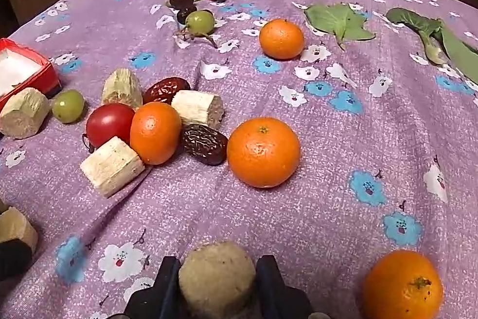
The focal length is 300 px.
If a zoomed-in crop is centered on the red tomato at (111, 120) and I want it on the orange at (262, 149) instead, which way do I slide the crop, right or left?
Right.
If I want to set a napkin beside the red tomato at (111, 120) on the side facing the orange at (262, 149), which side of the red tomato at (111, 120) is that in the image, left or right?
Right.
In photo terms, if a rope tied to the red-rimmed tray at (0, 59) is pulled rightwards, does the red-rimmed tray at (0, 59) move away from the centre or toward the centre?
Toward the centre.
